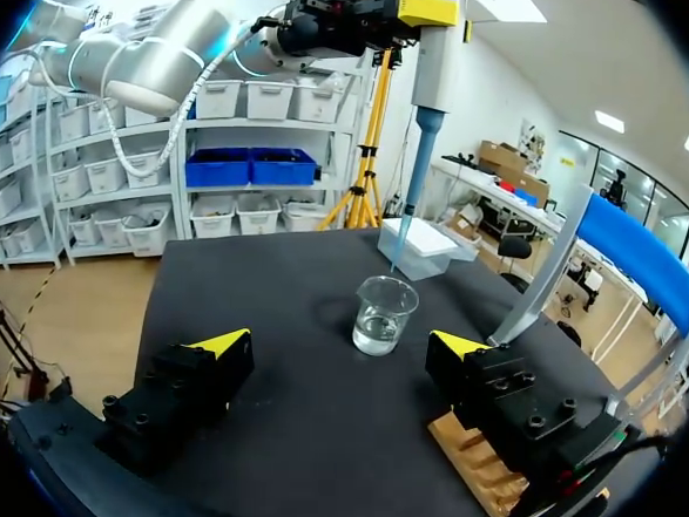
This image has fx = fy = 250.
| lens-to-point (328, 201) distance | 2.18 m |
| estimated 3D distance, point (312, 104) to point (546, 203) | 3.70 m |
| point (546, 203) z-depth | 2.85 m |
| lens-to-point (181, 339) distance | 0.25 m |
